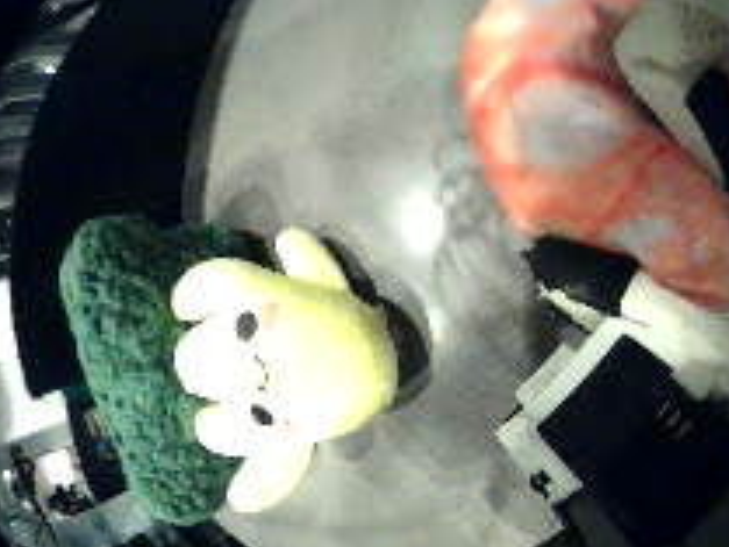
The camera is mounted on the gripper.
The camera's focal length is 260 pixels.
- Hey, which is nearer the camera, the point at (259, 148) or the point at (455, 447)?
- the point at (455, 447)
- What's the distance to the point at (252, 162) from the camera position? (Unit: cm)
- 14.5 centimeters
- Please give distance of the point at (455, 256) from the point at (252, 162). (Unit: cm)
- 12.6 centimeters
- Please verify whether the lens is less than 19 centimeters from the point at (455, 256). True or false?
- true
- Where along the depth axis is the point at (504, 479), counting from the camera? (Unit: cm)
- 8.3 centimeters
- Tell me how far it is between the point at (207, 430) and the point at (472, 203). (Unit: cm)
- 13.4 centimeters
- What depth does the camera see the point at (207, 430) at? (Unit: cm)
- 8.8 centimeters
